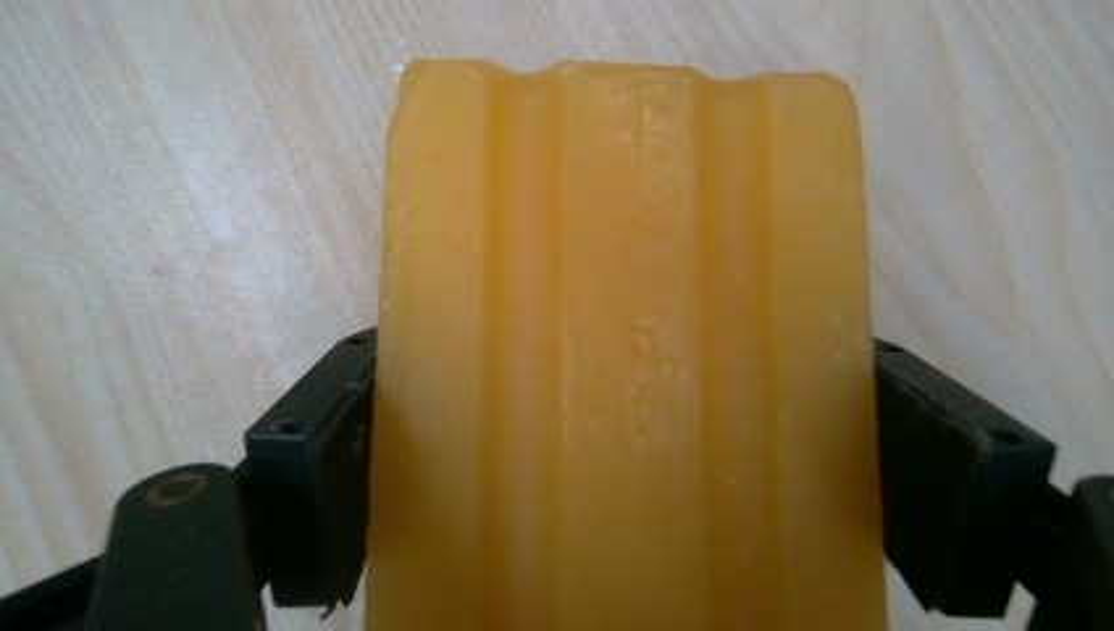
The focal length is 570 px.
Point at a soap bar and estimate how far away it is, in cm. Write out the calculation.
Location: (623, 461)
Edge pixels: (382, 345), (870, 345)
Apparent span = 870 - 382 = 488 px
Physical span: about 6.2 cm
Distance from the camera = focal length * physical span / apparent span = 570 * 6.2 / 488 = 7.2 cm
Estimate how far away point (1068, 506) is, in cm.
5.8
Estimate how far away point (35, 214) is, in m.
0.108
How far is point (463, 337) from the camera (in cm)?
7.1
